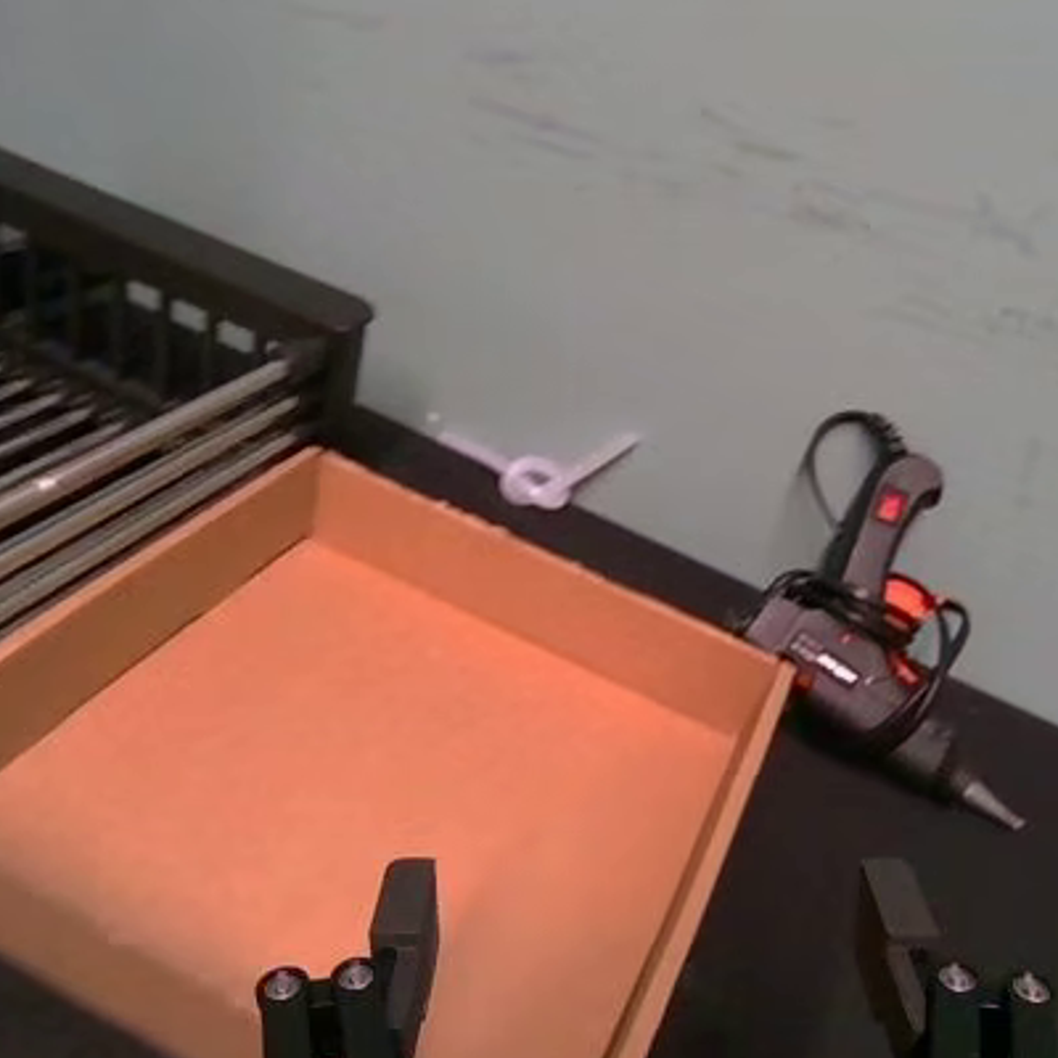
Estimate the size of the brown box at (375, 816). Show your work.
True size ≈ 20.0 cm
Edge pixels: (3, 646), (684, 958)
Size in the image = √((684 - 3)² + (958 - 646)²) = 749 px
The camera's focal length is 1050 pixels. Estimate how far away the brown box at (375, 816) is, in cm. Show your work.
Distance from the camera = focal length · true size / size in the image = 1050 · 20.0 / 749 = 28.0 cm
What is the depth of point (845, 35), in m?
0.36
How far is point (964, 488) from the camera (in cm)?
41.1
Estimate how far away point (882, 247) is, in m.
0.38
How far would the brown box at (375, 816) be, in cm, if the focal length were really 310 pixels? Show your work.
Distance from the camera = focal length · true size / size in the image = 310 · 20.0 / 749 = 8.3 cm
